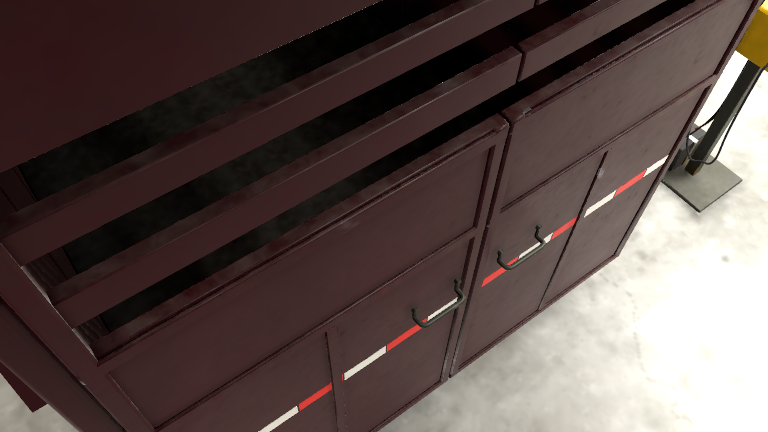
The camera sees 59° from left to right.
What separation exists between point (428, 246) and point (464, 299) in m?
0.27

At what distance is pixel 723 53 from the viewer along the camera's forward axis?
5.678 ft

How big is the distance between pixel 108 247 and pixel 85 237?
0.10m

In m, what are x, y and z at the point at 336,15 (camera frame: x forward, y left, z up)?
(0.795, 0.056, 0.236)

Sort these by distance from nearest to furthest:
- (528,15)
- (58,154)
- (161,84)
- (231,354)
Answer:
(161,84)
(231,354)
(528,15)
(58,154)

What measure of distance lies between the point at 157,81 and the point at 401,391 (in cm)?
153.3

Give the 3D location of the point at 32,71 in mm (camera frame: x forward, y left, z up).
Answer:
(610, 317, 130)

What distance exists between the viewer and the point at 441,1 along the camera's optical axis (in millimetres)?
2722

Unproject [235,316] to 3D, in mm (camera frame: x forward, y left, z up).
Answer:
(1131, 249, -168)

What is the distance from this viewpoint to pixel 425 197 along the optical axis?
125.9 centimetres

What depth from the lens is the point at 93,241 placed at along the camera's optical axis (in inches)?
96.68

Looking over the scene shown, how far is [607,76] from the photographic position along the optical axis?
136.3 cm

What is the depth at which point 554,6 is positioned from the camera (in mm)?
2214

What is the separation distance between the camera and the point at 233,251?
244.0cm

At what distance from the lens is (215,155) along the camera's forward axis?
832 millimetres

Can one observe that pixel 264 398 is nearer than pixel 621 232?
Yes

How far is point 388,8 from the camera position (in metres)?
3.09

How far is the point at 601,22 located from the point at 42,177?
7.316ft

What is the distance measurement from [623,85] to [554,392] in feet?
4.50

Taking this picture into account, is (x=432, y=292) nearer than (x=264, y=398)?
No

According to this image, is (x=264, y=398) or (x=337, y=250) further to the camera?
(x=264, y=398)

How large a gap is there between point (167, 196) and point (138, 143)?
0.31 metres

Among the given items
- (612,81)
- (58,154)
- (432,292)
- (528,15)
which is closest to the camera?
(612,81)
